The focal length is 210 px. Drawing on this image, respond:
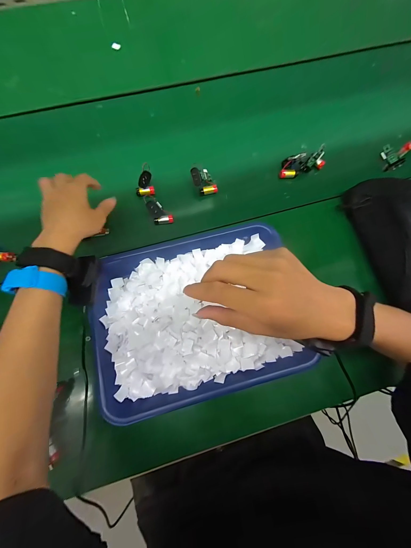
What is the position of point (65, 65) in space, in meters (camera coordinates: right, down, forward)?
(-0.339, -0.505, 0.515)

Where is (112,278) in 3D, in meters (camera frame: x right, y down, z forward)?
(-0.165, 0.009, 0.378)

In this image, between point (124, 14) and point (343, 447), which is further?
point (124, 14)

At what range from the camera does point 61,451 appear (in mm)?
306

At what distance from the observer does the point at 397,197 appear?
0.370 m

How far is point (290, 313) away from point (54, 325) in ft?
0.852

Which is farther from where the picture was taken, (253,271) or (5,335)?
(5,335)

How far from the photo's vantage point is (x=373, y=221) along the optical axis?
1.286 feet

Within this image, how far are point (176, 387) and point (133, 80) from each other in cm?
79.0

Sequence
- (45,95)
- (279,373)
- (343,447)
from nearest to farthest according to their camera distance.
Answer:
(279,373) < (343,447) < (45,95)

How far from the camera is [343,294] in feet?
0.684

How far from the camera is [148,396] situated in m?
0.313

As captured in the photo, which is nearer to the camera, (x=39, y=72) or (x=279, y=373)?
(x=279, y=373)

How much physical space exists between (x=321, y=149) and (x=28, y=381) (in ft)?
1.915

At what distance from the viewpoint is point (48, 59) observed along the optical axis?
0.491m

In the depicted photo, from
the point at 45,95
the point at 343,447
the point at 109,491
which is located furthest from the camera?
the point at 45,95

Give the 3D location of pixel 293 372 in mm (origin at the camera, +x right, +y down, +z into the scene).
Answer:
(131, 146, 314)

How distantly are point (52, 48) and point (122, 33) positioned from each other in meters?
0.187

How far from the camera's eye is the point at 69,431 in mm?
322

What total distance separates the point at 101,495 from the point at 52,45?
0.921m

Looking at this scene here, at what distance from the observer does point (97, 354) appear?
31.2 centimetres

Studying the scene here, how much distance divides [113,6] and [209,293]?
86.1 cm

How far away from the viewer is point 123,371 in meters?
0.319
